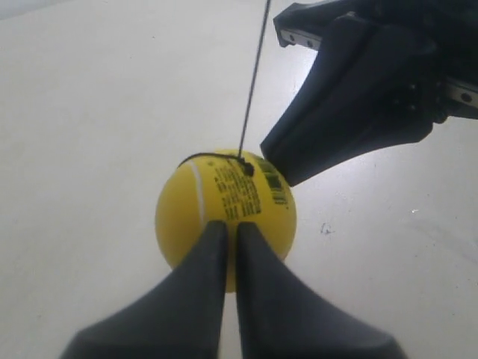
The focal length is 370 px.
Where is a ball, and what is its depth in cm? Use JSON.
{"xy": [210, 188], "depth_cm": 12.2}
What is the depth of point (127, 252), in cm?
24.2
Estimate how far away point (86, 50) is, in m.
0.469
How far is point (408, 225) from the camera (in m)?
0.297
